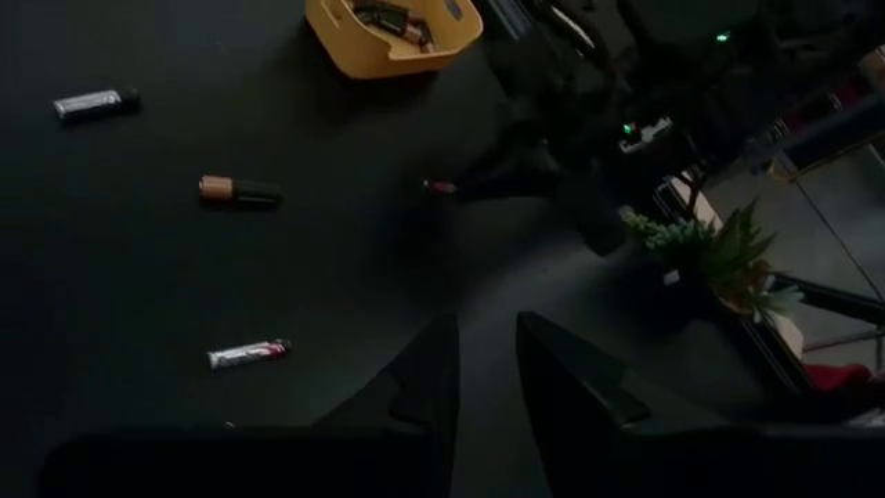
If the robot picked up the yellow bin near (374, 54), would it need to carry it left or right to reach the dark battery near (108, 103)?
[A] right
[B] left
[B]
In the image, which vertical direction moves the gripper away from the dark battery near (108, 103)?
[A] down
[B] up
[A]
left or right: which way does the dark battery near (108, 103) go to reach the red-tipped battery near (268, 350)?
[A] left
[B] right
[B]
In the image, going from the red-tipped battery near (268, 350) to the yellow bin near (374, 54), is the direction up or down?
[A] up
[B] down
[A]
